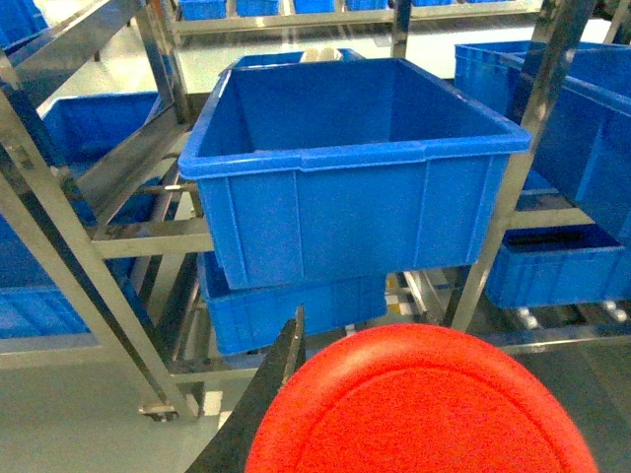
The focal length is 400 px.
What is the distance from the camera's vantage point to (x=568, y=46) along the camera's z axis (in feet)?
1.504

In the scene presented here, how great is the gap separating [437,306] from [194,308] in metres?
0.662

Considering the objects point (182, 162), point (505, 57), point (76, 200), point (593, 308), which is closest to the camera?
point (182, 162)

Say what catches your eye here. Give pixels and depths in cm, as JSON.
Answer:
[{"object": "red button", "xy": [419, 404], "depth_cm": 6.7}]

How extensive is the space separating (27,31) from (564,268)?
3.852 feet

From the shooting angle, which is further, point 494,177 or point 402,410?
point 494,177

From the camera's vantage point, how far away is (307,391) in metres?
0.067

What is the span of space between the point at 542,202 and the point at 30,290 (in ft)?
3.019

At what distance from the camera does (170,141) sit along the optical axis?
1046 mm

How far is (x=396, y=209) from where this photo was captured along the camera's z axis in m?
0.427

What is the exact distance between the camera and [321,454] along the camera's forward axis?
0.213 feet

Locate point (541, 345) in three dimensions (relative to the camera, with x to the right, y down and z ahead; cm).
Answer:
(50.7, 23.4, 91.4)

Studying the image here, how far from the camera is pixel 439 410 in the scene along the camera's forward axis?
6.7 centimetres

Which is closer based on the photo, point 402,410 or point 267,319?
point 402,410

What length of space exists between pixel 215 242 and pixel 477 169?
291mm

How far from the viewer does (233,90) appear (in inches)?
28.75

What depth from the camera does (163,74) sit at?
1126 millimetres

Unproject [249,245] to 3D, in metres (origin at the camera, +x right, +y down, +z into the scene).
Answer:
(-0.080, 0.001, 0.438)
